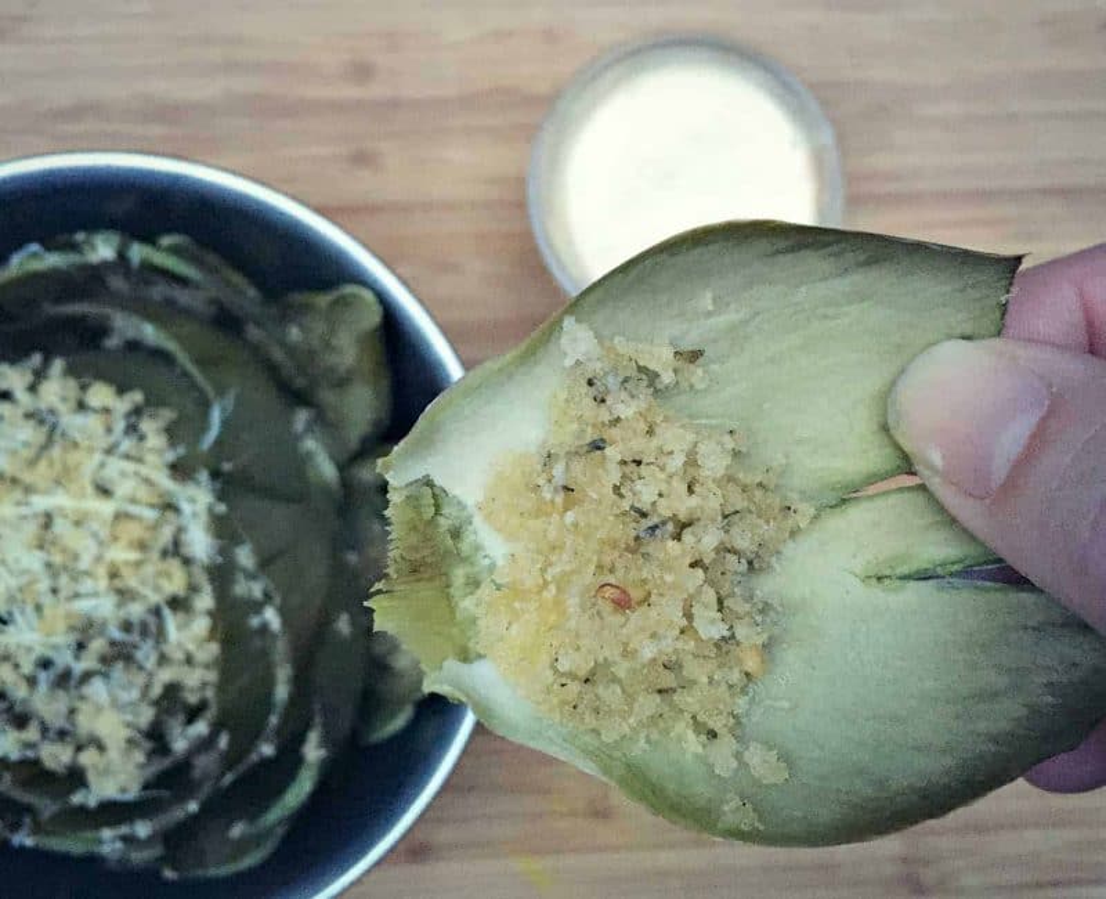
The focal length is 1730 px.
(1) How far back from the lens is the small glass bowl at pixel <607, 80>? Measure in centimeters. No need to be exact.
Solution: about 36cm
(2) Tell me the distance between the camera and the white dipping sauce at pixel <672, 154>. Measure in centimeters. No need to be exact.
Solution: about 38cm
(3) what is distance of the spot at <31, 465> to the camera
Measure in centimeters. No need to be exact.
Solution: about 33cm
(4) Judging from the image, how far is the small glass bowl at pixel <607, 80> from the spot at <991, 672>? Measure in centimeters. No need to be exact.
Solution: about 16cm
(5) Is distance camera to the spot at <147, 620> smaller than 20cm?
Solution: no
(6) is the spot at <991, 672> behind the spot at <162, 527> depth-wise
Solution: no
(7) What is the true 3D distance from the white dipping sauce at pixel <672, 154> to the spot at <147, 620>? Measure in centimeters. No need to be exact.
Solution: about 15cm
